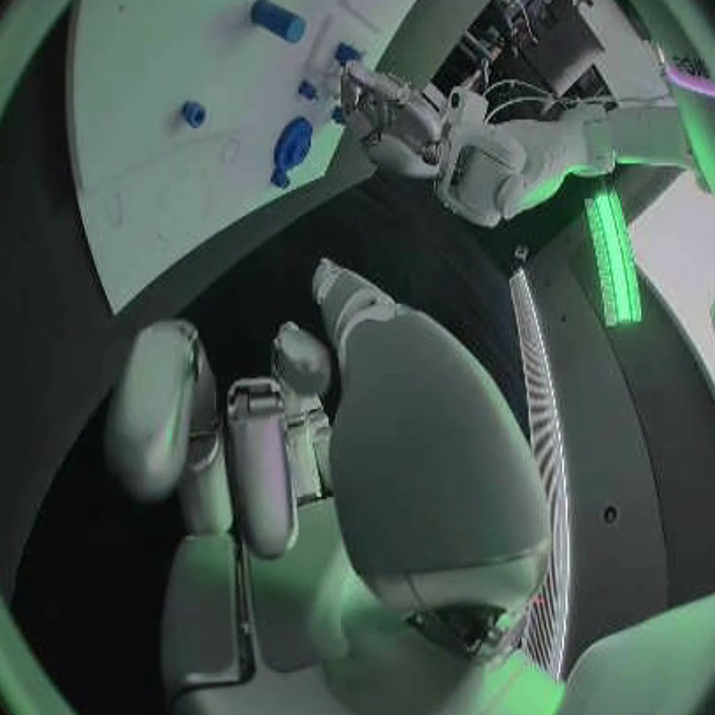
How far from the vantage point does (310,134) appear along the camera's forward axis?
0.824ft

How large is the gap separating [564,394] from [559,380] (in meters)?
0.12

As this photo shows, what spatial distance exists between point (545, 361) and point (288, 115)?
219.7 centimetres

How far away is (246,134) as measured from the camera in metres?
0.18

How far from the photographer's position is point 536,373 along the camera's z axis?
5.371 ft

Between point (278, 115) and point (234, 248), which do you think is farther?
point (234, 248)

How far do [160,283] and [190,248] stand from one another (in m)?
0.05

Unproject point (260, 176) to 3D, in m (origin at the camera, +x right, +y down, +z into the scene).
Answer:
(-0.122, -0.181, 0.250)

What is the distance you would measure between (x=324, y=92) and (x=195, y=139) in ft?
0.59

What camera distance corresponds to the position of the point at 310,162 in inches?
13.12

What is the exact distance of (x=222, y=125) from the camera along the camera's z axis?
0.480 feet

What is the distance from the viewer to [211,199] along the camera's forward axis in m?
0.20

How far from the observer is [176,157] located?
0.13m

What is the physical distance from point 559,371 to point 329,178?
1.98 meters

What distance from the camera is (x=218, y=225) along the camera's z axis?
237 millimetres

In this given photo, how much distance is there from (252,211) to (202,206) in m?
0.11

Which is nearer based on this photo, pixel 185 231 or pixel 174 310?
pixel 185 231

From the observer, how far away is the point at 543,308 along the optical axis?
1921 millimetres

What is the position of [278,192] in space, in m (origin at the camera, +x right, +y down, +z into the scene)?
(-0.120, -0.199, 0.313)

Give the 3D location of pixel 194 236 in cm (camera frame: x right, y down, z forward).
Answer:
(-17.6, -10.4, 20.7)
